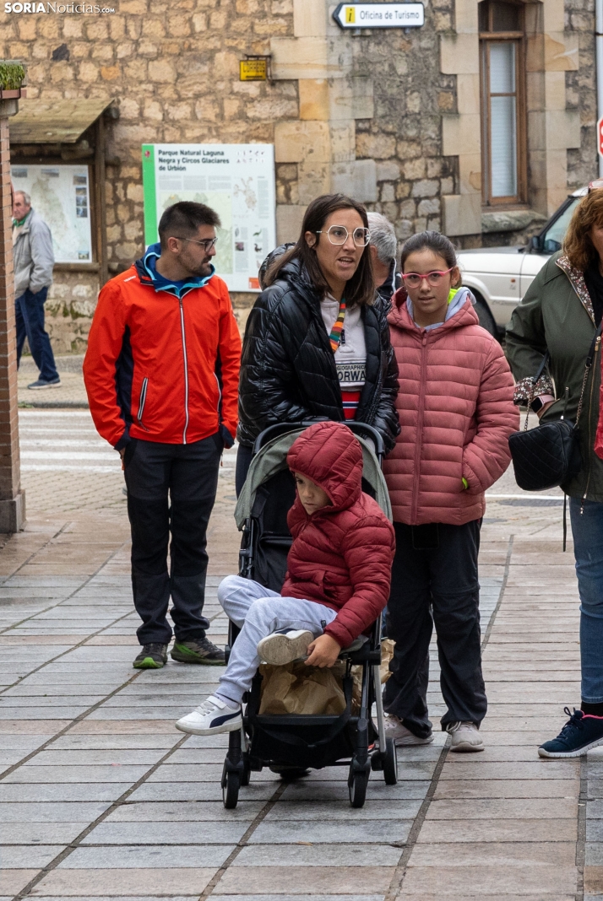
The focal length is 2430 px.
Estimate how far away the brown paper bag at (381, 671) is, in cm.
835.9
